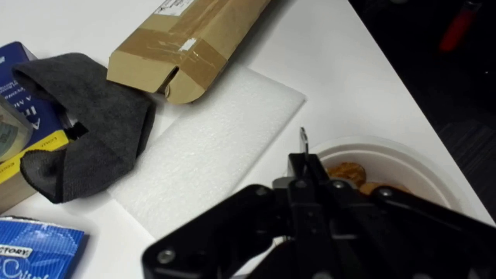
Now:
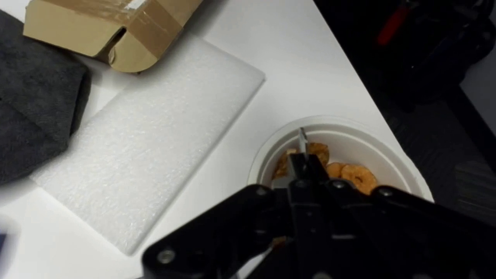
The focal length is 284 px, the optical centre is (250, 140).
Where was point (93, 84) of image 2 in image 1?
[156, 114]
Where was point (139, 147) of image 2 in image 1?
[189, 166]
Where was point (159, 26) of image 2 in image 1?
[206, 62]
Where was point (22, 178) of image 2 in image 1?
[101, 191]
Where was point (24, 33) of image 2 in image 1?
[107, 78]
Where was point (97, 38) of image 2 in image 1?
[157, 77]
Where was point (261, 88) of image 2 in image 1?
[300, 109]
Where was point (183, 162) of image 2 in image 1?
[224, 180]
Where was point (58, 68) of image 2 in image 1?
[129, 103]
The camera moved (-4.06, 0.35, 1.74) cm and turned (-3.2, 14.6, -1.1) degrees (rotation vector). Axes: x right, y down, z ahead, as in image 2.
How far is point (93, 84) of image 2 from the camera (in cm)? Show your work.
Match in image 1: (156, 114)
Lens distortion: small
Without the rotation = (156, 114) rotated by (3.2, -14.6, 1.1) degrees = (66, 91)
Disparity in x = 66 - 93 = -27 px
Pixels from centre = 66 - 250 = -184 px
Depth = (focal length * move right - pixels from centre * move ahead) / disparity = (284 * (-4.06) - (-184) * 1.74) / (-27) = (-1153.04 - (-320.16)) / (-27) = -832.88 / (-27) = 30.8 cm
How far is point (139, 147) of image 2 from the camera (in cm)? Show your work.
Match in image 1: (189, 166)
Lens distortion: small
Without the rotation = (189, 166) rotated by (3.2, -14.6, 1.1) degrees = (107, 150)
Disparity in x = 107 - 139 = -32 px
Pixels from centre = 107 - 250 = -143 px
Depth = (focal length * move right - pixels from centre * move ahead) / disparity = (284 * (-4.06) - (-143) * 1.74) / (-32) = (-1153.04 - (-248.82)) / (-32) = -904.22 / (-32) = 28.3 cm
